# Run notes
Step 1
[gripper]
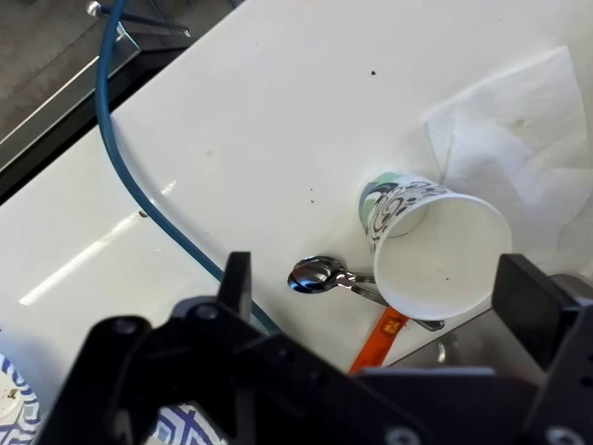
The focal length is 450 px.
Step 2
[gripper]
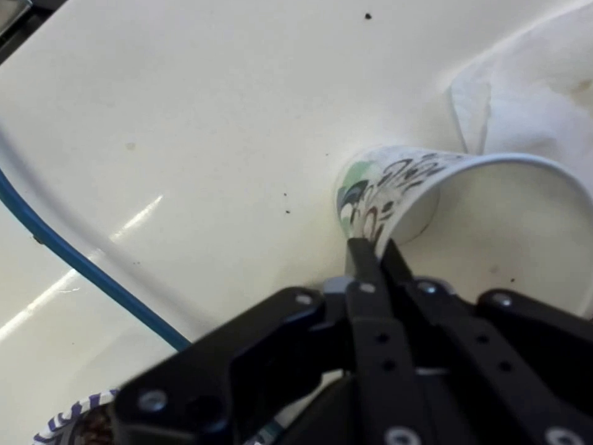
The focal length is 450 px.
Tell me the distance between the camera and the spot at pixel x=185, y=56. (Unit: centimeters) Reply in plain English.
Seen from the camera, the spot at pixel x=185, y=56 lies at a depth of 22.9cm.
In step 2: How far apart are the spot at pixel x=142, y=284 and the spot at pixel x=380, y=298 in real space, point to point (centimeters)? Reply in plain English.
Measured point to point, the spot at pixel x=142, y=284 and the spot at pixel x=380, y=298 are 18.8cm apart.
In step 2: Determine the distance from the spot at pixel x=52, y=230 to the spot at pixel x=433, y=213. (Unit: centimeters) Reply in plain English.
The real-world distance between the spot at pixel x=52, y=230 and the spot at pixel x=433, y=213 is approximately 20.8cm.
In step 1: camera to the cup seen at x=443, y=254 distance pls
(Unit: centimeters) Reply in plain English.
The distance between the lens and the cup seen at x=443, y=254 is 32.1cm.
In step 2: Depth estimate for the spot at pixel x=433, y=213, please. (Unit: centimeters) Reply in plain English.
The z-distance from the camera to the spot at pixel x=433, y=213 is 25.8cm.
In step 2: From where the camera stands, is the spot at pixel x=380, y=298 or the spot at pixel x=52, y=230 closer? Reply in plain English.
Comparing the spot at pixel x=380, y=298 with the spot at pixel x=52, y=230, the nearer to the camera is the spot at pixel x=380, y=298.
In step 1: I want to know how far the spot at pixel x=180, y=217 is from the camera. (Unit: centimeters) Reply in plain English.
The spot at pixel x=180, y=217 is at a depth of 37.7cm.
